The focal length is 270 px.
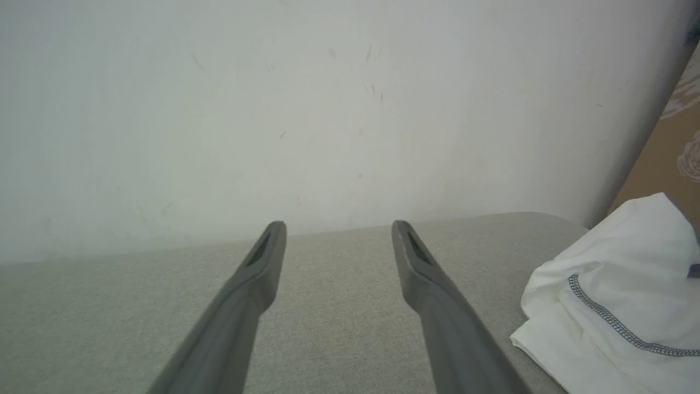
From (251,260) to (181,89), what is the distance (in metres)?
0.450

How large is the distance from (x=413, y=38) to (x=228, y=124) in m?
0.367

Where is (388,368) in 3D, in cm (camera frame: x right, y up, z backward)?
(3.1, -12.8, -21.3)

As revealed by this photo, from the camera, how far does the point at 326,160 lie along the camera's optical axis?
53.9cm

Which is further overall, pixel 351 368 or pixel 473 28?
pixel 473 28

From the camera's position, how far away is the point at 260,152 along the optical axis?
1.615ft

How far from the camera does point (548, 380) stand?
0.214m

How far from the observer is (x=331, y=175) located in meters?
0.557

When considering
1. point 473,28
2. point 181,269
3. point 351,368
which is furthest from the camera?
point 473,28

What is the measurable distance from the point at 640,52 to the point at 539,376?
36.72 inches

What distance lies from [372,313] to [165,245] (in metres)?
0.458

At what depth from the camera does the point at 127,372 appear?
0.192 m

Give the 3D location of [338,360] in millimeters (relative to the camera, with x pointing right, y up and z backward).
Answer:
(-9, -123, -216)

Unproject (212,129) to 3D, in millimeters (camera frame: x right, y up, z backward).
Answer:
(-232, 136, -451)

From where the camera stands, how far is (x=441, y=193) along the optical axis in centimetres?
66.6

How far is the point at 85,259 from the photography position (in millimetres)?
319

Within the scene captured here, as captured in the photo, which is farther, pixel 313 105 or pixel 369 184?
pixel 369 184

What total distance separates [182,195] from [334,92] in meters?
0.336

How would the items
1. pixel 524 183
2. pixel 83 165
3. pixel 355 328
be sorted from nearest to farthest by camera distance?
pixel 355 328 < pixel 83 165 < pixel 524 183

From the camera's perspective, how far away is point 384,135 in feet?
1.808

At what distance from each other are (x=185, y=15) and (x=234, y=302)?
47.7 cm

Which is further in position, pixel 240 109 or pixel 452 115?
pixel 452 115

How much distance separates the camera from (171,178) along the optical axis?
1.529ft
